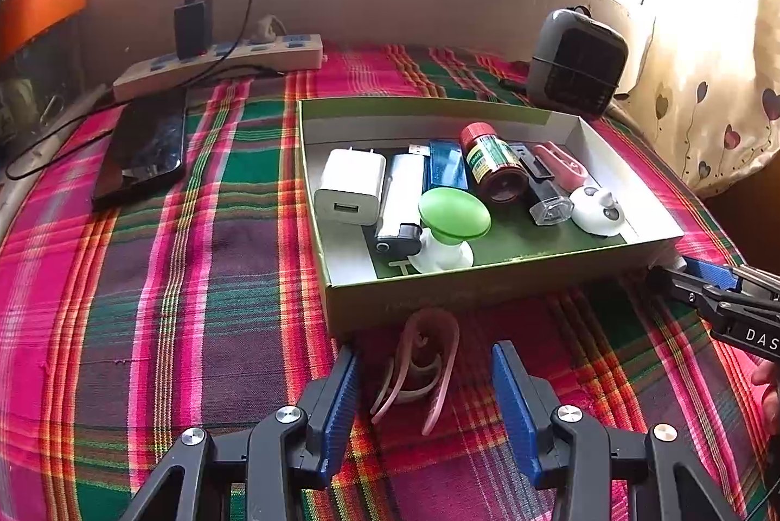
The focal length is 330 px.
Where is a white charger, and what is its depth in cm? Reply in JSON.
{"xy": [351, 180], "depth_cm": 16.0}
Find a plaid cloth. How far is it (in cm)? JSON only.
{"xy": [149, 320], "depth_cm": 11.3}
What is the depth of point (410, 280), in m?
0.11
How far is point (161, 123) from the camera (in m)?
0.19
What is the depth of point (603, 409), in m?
0.14
